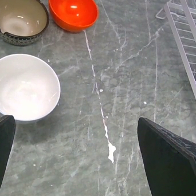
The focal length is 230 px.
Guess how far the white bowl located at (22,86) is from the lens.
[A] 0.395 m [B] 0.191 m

[A]

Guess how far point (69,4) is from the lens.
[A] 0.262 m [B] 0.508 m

[B]

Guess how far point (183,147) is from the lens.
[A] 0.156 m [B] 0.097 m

[B]

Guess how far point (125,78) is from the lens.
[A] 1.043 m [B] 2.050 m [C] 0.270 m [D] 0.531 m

[D]

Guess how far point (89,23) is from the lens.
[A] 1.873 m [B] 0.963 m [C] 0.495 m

[C]

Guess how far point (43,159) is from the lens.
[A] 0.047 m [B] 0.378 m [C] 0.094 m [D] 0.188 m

[B]

